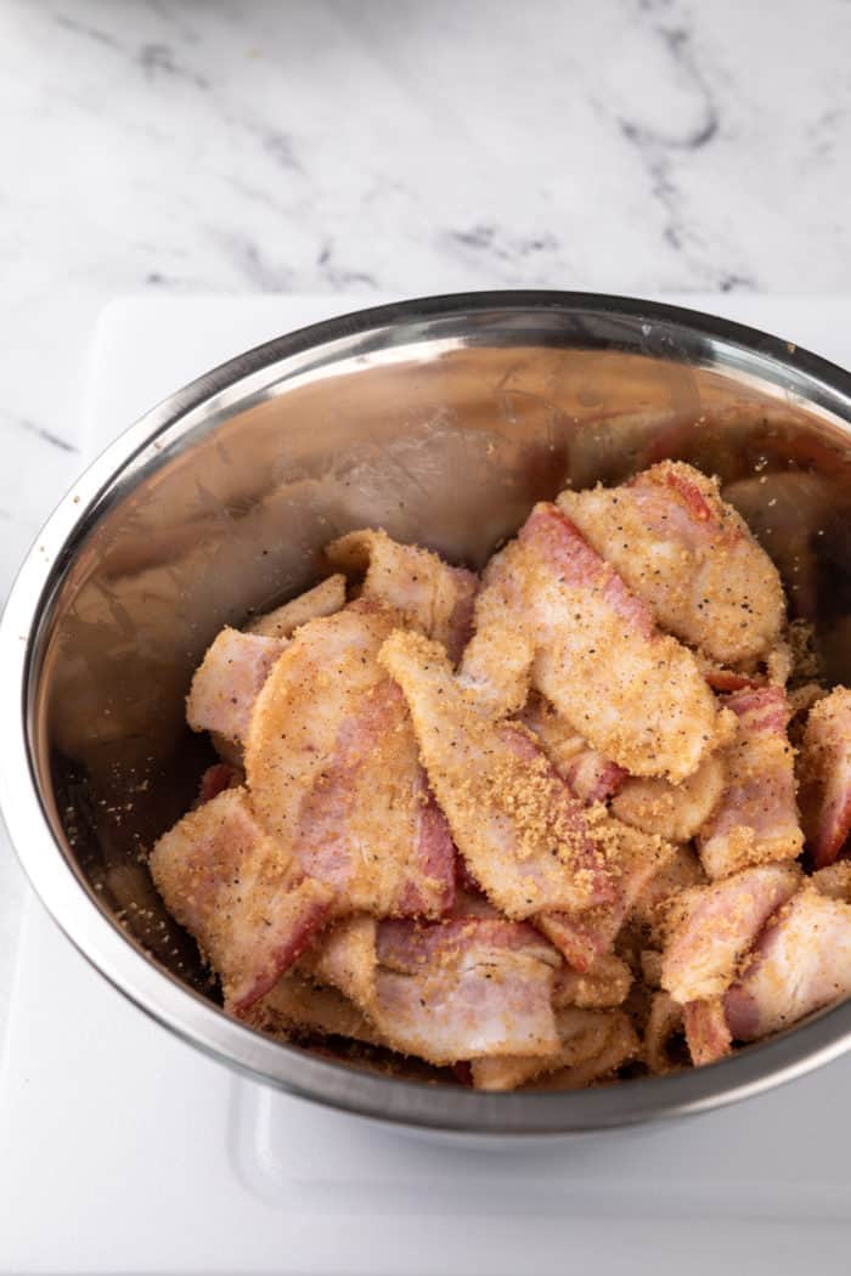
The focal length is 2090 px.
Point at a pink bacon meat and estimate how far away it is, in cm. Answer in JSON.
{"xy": [349, 771], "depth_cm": 48.5}
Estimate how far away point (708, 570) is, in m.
0.513
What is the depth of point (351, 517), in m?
0.537
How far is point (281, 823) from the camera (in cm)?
47.8
